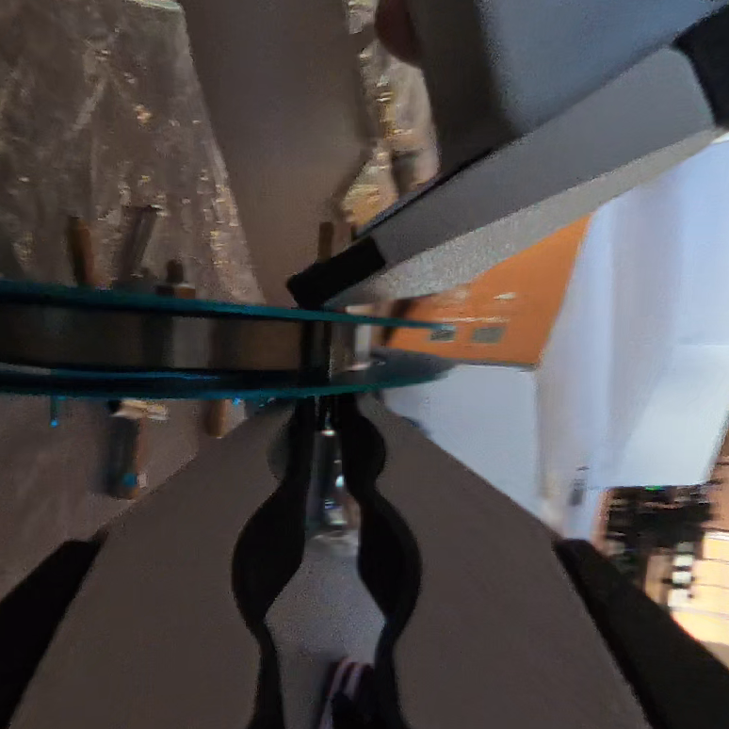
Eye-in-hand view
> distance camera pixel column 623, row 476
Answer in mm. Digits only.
765
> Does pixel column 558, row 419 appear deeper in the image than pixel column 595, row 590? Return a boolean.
True
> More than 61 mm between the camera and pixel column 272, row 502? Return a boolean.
True
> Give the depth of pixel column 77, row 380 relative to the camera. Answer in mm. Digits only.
110
